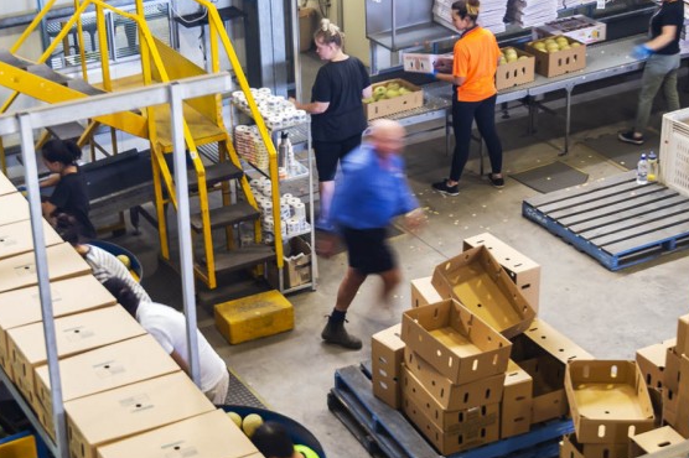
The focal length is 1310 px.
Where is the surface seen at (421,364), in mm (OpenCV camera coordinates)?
(467, 819, 7932)

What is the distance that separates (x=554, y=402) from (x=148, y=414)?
3.27m

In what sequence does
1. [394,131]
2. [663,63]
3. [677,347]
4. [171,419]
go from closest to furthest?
[171,419], [677,347], [394,131], [663,63]

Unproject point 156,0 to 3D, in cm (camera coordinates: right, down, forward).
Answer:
(-169, -206, 1175)

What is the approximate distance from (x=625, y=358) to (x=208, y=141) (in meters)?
3.56

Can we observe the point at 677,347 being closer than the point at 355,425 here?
Yes

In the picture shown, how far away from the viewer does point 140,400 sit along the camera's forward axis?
578 cm

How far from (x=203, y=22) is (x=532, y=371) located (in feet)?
17.4

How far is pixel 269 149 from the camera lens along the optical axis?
9729mm

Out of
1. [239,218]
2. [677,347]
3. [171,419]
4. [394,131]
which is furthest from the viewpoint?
[239,218]

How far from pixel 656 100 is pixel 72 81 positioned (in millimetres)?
6997

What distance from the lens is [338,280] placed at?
10.4 metres

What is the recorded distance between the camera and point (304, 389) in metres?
9.00

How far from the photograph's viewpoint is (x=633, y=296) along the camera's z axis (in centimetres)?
1002

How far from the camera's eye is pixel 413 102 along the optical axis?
1198 centimetres

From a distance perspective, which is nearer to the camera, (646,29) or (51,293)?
(51,293)

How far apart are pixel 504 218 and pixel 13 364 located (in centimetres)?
578

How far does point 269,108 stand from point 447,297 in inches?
110

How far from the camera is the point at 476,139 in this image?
41.9 ft

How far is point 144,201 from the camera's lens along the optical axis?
10.3 meters

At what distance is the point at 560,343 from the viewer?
8.27m

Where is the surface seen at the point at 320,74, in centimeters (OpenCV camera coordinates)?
(-20, -125, 1060)

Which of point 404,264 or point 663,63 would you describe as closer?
point 404,264
